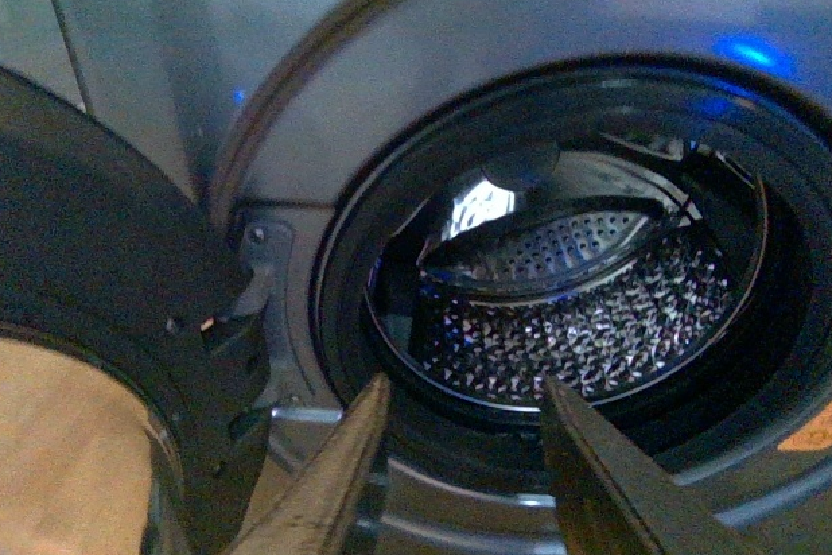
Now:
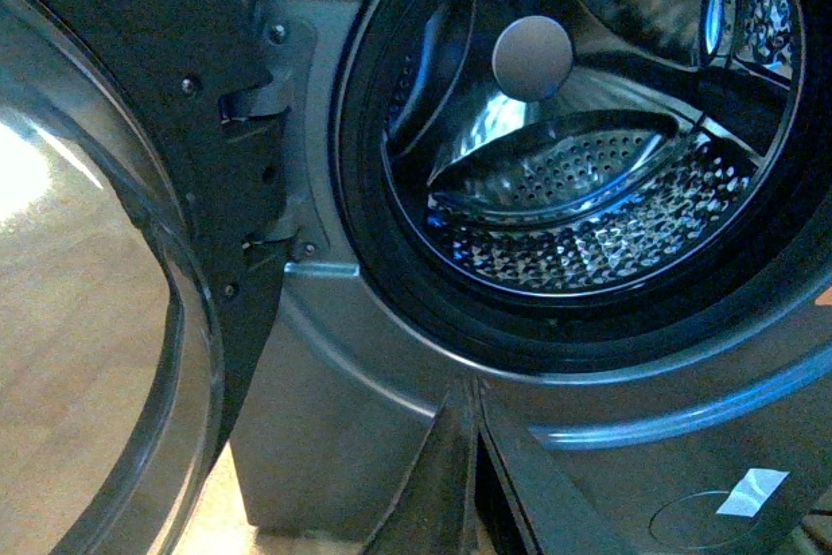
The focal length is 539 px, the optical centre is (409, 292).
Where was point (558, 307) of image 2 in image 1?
[534, 424]
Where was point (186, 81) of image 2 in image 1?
[169, 322]
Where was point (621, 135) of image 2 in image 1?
[608, 215]
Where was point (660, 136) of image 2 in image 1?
[647, 217]
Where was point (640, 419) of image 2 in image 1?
hidden
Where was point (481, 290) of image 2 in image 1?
[461, 408]
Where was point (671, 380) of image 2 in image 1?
hidden
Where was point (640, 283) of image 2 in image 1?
[614, 403]
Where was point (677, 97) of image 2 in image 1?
[665, 177]
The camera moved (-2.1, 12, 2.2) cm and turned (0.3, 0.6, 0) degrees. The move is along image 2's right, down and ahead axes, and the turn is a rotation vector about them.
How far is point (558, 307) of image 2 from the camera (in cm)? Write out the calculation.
Match in image 1: (534, 424)
Lens distortion: small
Without the rotation = (534, 424) rotated by (-0.3, -0.6, 0) degrees = (528, 427)
Disparity in y = 427 − 307 = 120 px
Pixels from centre = 427 − 292 = 135 px
Depth = (focal length × move down − pixels from centre × move ahead) / disparity = (539 × 12 − 135 × 2.2) / 120 = (6468 − 297) / 120 = 6171 / 120 = 51.4 cm
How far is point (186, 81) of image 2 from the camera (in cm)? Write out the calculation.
Match in image 1: (169, 322)
Lens distortion: small
Without the rotation = (169, 322) rotated by (-0.3, -0.6, 0) degrees = (162, 325)
Disparity in y = 325 − 81 = 244 px
Pixels from centre = 325 − 292 = 33 px
Depth = (focal length × move down − pixels from centre × move ahead) / disparity = (539 × 12 − 33 × 2.2) / 244 = (6468 − 72.6) / 244 = 6395.4 / 244 = 26.2 cm
